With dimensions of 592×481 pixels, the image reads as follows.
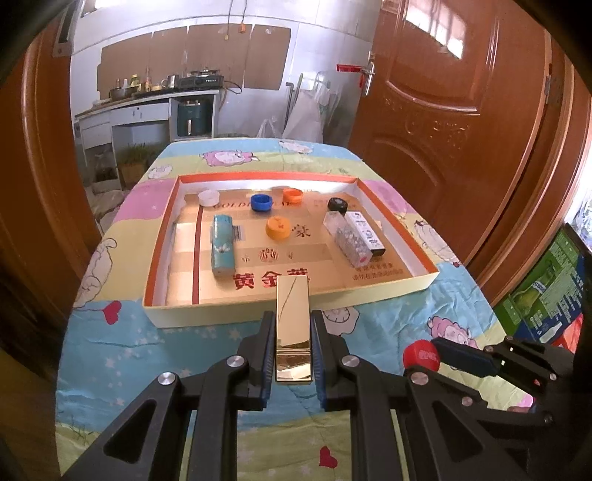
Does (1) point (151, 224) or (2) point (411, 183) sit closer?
(1) point (151, 224)

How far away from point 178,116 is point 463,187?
1.766 m

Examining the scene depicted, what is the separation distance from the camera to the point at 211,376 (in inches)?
2.76

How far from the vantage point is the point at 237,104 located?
158.9 centimetres

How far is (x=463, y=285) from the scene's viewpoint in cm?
27.1

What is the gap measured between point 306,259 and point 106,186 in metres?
2.056

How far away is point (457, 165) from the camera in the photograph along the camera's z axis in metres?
0.497

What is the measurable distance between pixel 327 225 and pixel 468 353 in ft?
0.732

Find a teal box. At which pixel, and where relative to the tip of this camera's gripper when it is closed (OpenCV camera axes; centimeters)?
[222,245], offset (-7.3, -4.9, 9.5)

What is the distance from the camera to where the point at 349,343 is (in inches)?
7.32

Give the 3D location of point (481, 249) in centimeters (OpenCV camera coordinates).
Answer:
(54.4, -2.8, 49.4)

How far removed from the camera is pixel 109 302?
164mm

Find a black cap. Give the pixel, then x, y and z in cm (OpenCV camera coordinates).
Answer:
(338, 205), at (6.6, -7.9, 32.6)

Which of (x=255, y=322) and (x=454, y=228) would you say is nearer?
(x=255, y=322)

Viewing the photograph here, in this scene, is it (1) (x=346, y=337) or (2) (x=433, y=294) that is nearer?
(1) (x=346, y=337)

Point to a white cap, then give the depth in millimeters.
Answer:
(207,198), 290 millimeters

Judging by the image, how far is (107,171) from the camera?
1.328m

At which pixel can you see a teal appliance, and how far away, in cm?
[190,118], 131.5 cm

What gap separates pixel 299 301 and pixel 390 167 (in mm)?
861

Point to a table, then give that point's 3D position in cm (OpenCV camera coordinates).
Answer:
[207, 345], at (-6.9, 7.0, 16.5)

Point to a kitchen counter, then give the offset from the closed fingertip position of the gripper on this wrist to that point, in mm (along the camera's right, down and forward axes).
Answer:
[147, 99], offset (-984, -1108, 872)

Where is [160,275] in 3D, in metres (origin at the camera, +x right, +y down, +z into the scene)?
(-0.126, 0.016, 0.189)

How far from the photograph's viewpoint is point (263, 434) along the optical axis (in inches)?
4.84
